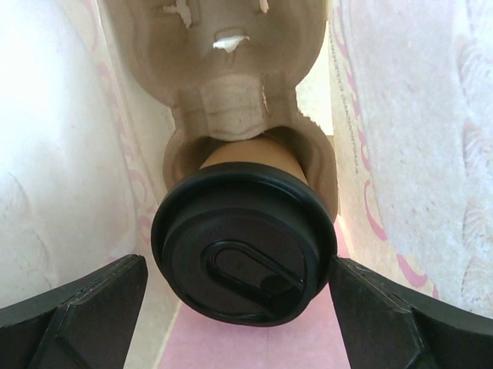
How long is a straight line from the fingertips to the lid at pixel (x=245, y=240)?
2.8 centimetres

